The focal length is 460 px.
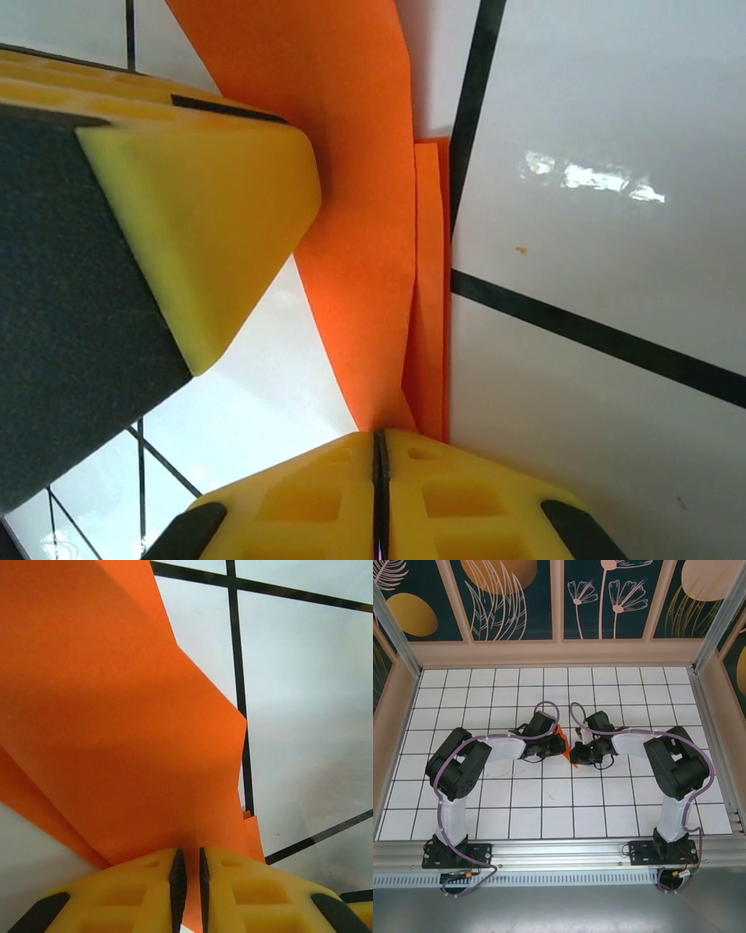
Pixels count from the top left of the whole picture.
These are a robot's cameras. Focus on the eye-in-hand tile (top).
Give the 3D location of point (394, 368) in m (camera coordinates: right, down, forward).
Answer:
(0.004, 0.016, 0.087)

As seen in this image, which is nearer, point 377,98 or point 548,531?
point 548,531

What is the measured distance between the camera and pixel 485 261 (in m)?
0.074

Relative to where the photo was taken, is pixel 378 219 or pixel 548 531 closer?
pixel 548 531

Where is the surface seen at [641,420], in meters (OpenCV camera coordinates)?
(0.038, 0.019, 0.065)

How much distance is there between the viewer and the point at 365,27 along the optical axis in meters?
0.074

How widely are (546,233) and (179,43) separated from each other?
0.315 ft

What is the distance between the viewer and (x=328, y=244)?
90mm

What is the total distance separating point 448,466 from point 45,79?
0.088 metres

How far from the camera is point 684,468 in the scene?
63 millimetres

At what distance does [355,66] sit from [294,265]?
0.141ft

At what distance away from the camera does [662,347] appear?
6.1cm

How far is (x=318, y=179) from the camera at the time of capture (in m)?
0.087

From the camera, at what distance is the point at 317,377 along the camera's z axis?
0.341 feet

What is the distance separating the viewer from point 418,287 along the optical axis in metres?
0.081

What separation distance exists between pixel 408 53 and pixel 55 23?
0.133 metres

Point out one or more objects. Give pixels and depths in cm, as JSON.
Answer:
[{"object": "glossy white table", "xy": [584, 174], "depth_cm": 6.3}, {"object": "orange paper", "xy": [361, 174], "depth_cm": 8.2}]
